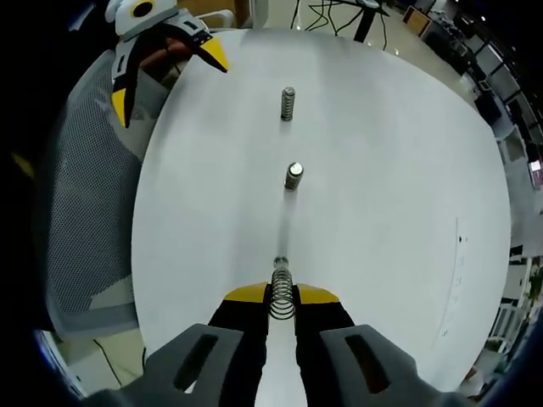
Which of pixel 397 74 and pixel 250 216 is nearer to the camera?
pixel 250 216

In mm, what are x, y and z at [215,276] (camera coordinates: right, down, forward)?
(-78, 86, 199)

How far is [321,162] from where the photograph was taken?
0.735 feet

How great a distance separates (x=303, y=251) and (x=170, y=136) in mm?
257

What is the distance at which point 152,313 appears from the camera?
0.609 ft

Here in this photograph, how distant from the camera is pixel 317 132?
23.1 centimetres

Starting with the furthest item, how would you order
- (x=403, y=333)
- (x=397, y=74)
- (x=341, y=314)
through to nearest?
1. (x=397, y=74)
2. (x=403, y=333)
3. (x=341, y=314)

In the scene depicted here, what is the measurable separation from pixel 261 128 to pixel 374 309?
0.298m

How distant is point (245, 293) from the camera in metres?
0.092

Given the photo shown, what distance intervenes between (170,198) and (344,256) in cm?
23.8

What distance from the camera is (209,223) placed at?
20.9 centimetres

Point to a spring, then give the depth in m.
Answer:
(280, 293), 0.114 m

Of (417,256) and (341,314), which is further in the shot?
(417,256)

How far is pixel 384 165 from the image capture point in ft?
0.745

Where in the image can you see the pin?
(281, 263)

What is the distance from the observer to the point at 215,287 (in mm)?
197

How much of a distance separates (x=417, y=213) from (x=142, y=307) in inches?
17.89

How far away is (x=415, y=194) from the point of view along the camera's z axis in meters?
0.222

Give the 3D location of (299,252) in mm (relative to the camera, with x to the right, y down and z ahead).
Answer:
(25, 54, 207)
